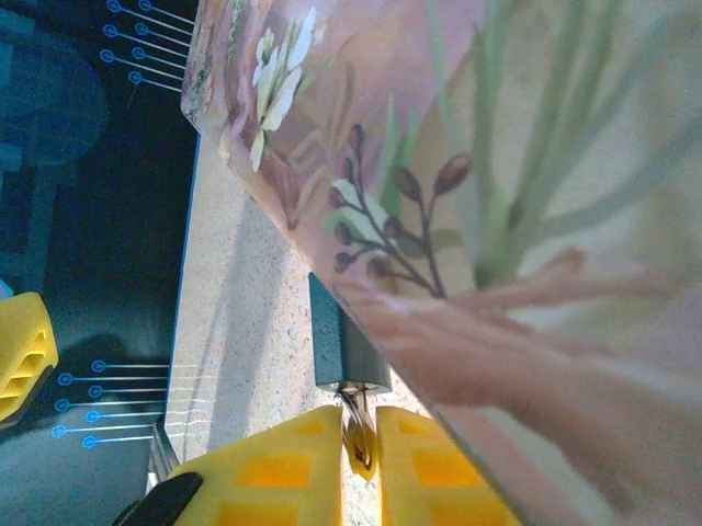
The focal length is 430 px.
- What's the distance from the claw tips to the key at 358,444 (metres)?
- 0.007 m
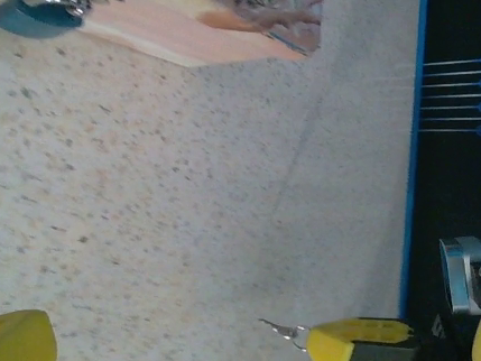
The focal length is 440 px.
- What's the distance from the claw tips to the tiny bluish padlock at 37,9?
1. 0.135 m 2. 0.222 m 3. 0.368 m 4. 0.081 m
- 1
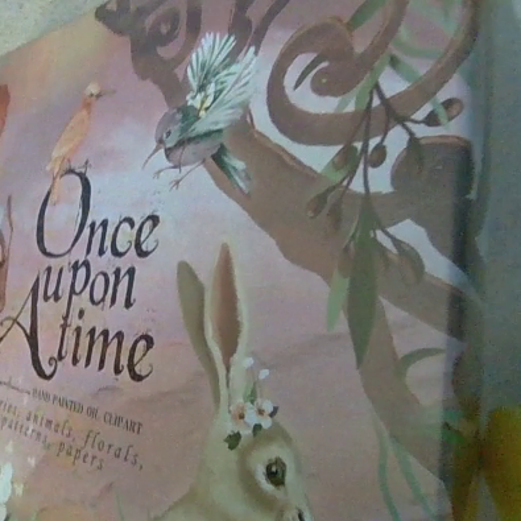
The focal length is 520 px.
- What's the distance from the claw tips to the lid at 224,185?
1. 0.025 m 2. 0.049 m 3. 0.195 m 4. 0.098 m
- 2
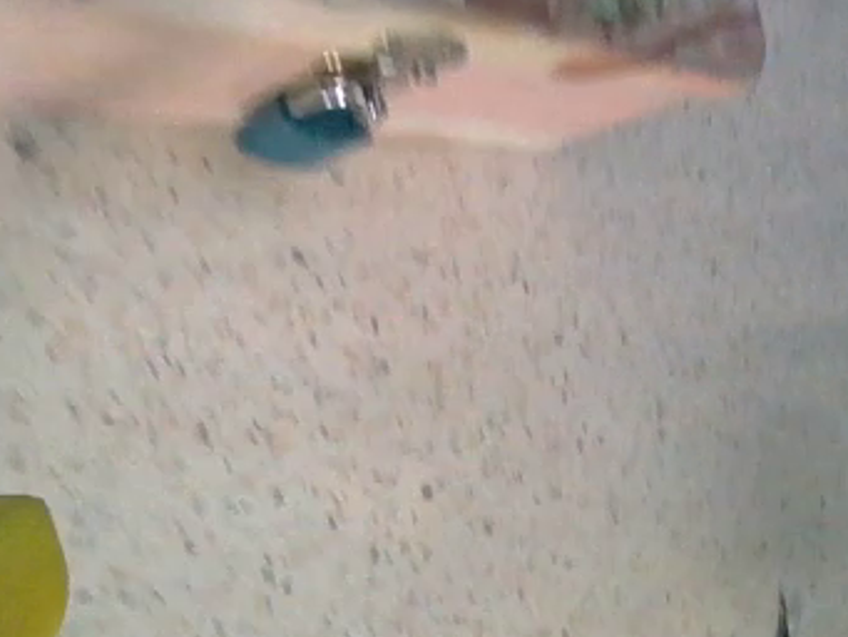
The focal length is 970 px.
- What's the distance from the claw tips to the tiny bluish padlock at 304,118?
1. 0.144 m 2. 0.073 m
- 1
